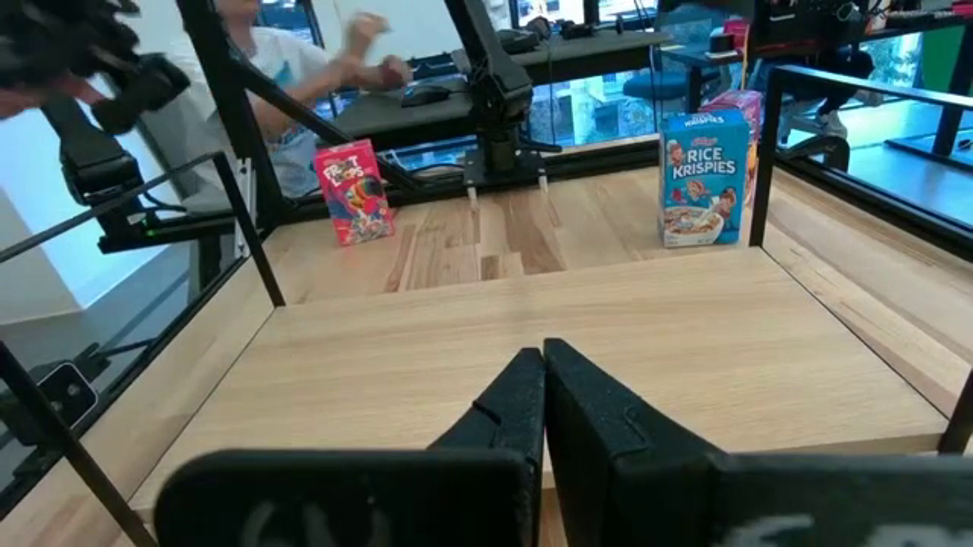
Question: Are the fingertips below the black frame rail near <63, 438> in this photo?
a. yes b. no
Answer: b. no

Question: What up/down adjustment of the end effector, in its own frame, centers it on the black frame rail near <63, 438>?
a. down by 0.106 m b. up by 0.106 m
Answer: a. down by 0.106 m

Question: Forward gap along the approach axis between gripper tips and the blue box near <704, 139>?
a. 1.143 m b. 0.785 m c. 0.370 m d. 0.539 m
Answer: c. 0.370 m

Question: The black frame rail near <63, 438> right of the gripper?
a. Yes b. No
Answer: b. No

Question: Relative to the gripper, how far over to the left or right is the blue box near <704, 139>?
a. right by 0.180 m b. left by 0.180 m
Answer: a. right by 0.180 m

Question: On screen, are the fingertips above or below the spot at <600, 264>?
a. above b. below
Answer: b. below

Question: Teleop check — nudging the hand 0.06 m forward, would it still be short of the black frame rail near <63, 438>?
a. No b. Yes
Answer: b. Yes

